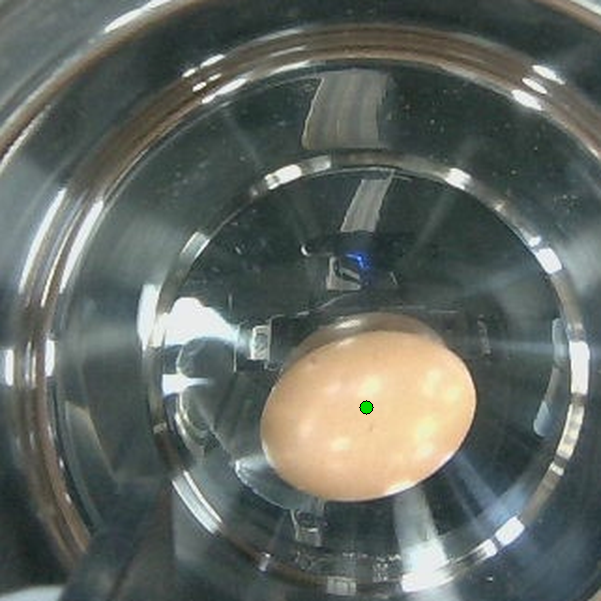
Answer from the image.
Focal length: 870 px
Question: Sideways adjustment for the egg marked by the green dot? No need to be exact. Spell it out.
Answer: One centimetre left.

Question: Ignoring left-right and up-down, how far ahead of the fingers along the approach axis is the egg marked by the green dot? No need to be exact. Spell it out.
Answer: Seven centimetres.

